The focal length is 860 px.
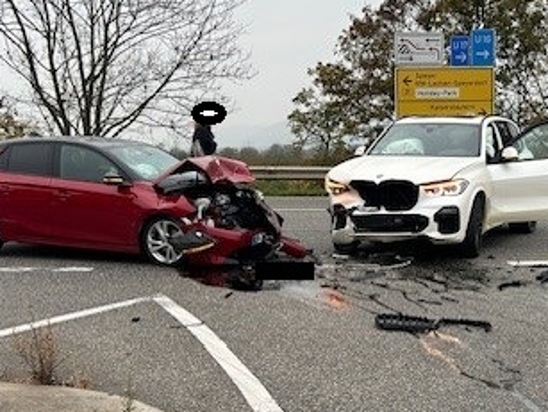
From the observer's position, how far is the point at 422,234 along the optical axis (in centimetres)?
980

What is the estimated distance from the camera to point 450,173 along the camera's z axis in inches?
395

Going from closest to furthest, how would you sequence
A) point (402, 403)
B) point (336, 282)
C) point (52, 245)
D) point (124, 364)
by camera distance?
1. point (402, 403)
2. point (124, 364)
3. point (336, 282)
4. point (52, 245)

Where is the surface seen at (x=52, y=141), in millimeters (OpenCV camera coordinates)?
(-2663, -762, 11015)

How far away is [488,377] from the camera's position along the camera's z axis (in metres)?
5.59

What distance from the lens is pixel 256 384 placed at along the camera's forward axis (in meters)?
5.57

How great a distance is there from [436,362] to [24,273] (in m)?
5.64

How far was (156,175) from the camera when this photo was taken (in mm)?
10446

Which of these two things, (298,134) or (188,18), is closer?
(188,18)

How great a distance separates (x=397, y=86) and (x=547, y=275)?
14.0 m

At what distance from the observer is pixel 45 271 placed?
1010cm

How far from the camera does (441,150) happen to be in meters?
11.1

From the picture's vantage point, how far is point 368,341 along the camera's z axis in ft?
21.8

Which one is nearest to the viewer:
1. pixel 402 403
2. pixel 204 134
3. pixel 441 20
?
pixel 402 403

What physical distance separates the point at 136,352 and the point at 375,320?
2.07 m

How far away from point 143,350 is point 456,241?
15.2 ft

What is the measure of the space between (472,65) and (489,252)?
45.5 ft

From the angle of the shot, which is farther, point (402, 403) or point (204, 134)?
point (204, 134)

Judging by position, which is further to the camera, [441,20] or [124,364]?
[441,20]

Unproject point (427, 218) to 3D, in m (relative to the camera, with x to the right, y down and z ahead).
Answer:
(1.76, 0.14, 9.76)

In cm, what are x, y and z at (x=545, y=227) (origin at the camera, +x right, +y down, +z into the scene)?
(444, 34, 1373)

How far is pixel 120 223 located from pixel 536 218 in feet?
18.0

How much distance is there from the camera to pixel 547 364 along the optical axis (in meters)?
5.83
